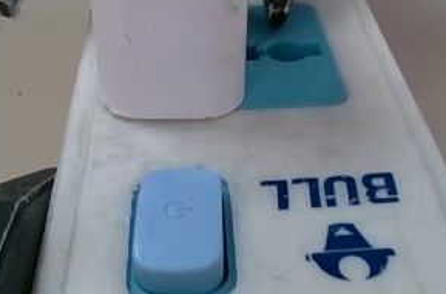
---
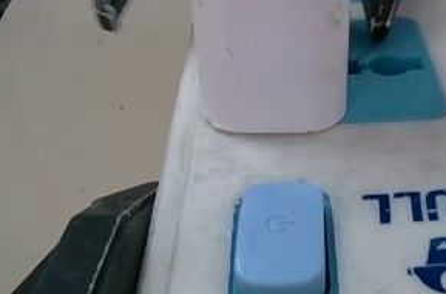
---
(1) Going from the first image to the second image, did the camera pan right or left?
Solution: left
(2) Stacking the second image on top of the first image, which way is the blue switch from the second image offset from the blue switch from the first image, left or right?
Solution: right
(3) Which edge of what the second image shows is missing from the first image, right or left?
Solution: left
